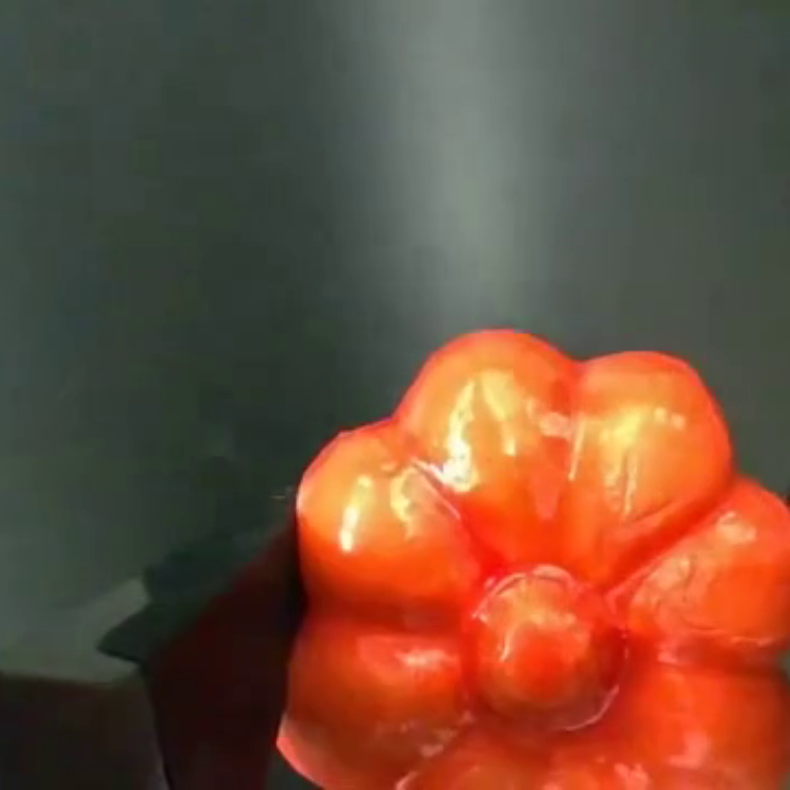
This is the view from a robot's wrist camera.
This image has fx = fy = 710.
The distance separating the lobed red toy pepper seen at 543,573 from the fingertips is 25 mm.
